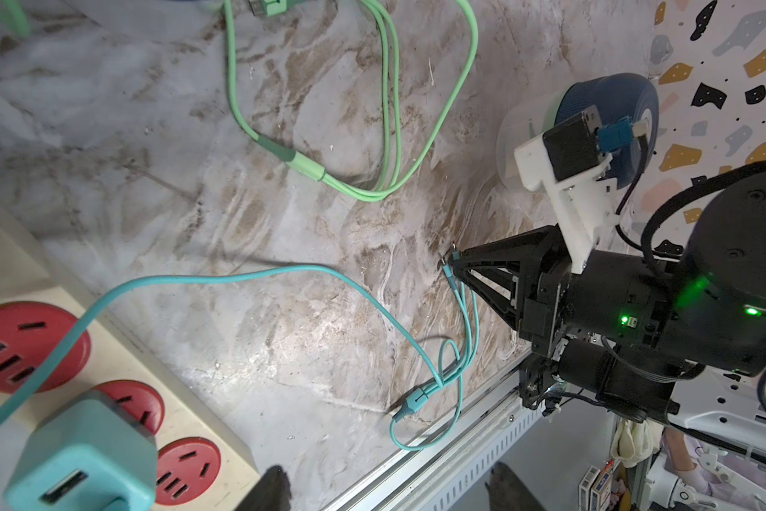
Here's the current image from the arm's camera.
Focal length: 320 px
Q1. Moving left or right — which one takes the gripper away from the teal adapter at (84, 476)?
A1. Right.

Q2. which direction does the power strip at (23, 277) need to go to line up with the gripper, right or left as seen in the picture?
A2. Right.

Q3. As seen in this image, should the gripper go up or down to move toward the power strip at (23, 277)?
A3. Up.

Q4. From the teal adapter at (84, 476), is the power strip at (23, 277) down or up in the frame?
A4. Up.

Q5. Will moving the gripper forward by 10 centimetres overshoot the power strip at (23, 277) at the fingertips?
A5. Yes.

